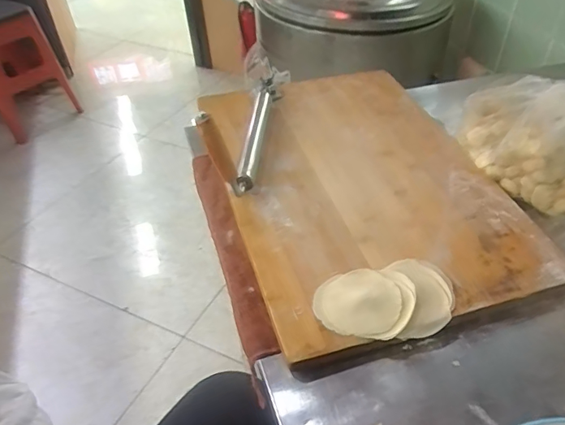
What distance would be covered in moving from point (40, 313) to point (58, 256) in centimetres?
24.6

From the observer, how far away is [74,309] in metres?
1.60

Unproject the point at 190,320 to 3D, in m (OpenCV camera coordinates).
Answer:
(-0.293, 0.349, 1.510)

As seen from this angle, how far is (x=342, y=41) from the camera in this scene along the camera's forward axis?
111.3 cm

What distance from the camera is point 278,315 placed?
429 mm

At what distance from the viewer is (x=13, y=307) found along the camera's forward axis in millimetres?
1694

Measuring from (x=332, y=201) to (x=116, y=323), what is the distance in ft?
3.91

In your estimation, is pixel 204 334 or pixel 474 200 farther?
pixel 204 334

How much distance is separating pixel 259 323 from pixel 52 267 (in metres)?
1.53

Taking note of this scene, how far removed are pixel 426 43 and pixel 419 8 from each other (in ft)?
0.28

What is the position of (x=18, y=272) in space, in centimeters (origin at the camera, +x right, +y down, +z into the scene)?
(-96.4, 22.5, 178.5)

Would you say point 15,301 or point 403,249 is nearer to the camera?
point 403,249

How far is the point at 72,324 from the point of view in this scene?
1551mm

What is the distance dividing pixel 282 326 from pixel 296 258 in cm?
9.1

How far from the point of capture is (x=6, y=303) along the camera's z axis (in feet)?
5.63

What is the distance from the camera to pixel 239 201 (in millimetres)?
553

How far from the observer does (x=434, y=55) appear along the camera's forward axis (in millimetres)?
1180

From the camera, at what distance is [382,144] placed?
652 mm

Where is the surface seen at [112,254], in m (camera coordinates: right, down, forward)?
(-0.619, 0.159, 1.764)

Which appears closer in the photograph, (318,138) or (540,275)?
(540,275)

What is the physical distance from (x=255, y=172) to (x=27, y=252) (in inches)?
61.28

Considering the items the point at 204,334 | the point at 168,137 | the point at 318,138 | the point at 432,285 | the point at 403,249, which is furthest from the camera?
the point at 168,137

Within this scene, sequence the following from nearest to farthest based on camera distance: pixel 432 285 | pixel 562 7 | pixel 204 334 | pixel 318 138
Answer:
pixel 432 285 < pixel 318 138 < pixel 562 7 < pixel 204 334
